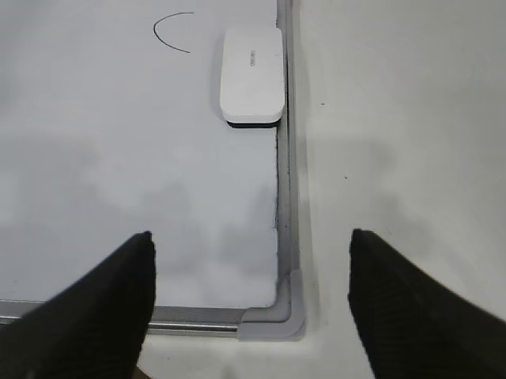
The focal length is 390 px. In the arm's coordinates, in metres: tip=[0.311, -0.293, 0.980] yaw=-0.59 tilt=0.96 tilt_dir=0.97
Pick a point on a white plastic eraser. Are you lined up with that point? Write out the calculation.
White plastic eraser: pixel (251, 90)
Spot straight below the gripper: (242, 335)
Offset right in the image ≈ 0.010 m
Offset up in the image ≈ 0.226 m
Image right, in the arm's axes = (cos(yaw), sin(yaw)) = (cos(-0.59), sin(-0.59)) = (0.831, -0.556)
Image up, in the arm's axes = (-sin(yaw), cos(yaw)) = (0.556, 0.831)
Move = offset right * image right + offset up * image up = 0.010 * (0.831, -0.556) + 0.226 * (0.556, 0.831) = (0.134, 0.182) m
Goal = tip + move = (0.311, -0.293) + (0.134, 0.182) = (0.445, -0.111) m
Distance to move = sqrt(0.134^2 + 0.182^2) = 0.226 m
Lined up (within 0.02 m)? 0.226 >= 0.02, so no
